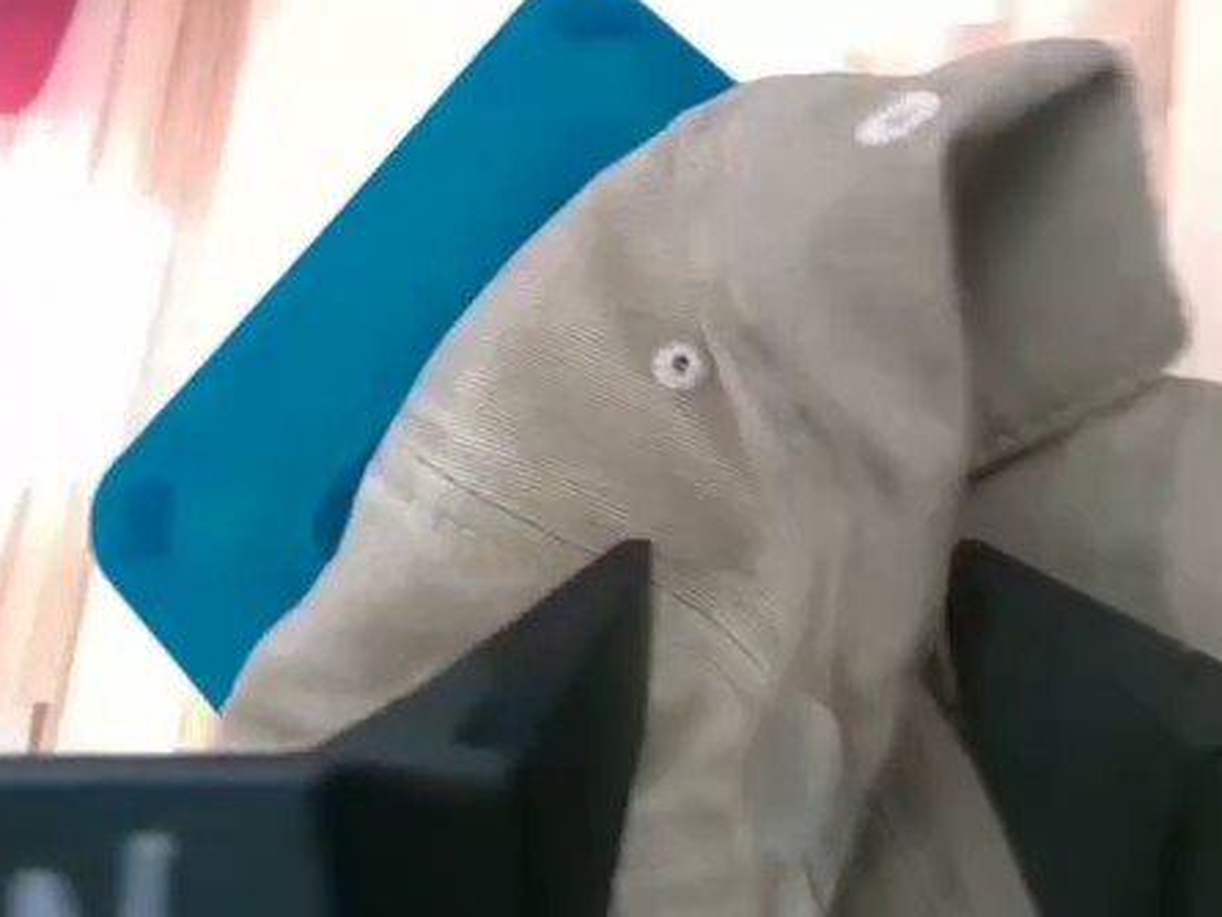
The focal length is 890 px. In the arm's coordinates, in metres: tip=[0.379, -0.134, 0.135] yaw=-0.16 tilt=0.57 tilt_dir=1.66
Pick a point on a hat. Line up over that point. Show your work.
Hat: pixel (797, 399)
Spot straight below the gripper: (813, 588)
Gap right in the picture ≈ -0.001 m
Gap up in the picture ≈ 0.026 m
Picture right, in the arm's axes = (cos(yaw), sin(yaw)) = (cos(-0.16), sin(-0.16)) = (0.987, -0.159)
Picture up, in the arm's axes = (-sin(yaw), cos(yaw)) = (0.159, 0.987)
Move = gap right · picture right + gap up · picture up = -0.001 · (0.987, -0.159) + 0.026 · (0.159, 0.987) = (0.003, 0.026) m
New position = tip + move = (0.379, -0.134) + (0.003, 0.026) = (0.382, -0.108) m
Distance to move = √(0.003² + 0.026²) = 0.026 m
Lined up already (within 0.02 m)? 0.026 ≥ 0.02, so no
